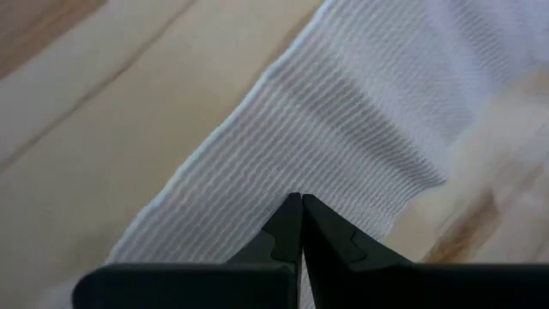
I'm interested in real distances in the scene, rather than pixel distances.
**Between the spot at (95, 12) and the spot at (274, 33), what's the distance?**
approximately 5.1cm

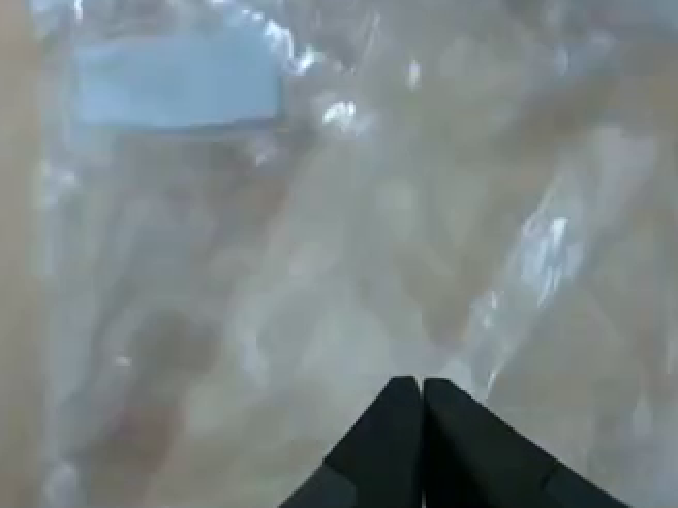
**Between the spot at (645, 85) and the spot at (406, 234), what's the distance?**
approximately 8.5cm

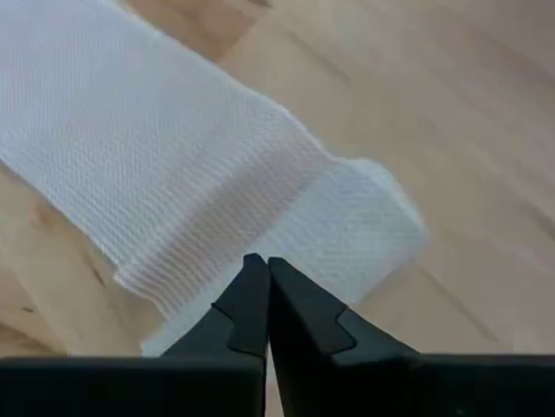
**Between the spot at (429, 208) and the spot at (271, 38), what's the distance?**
approximately 10.7cm

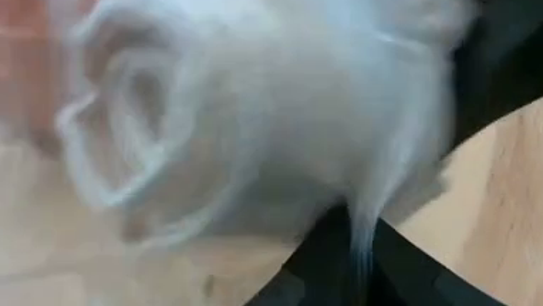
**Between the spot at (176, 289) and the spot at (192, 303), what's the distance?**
approximately 1.3cm

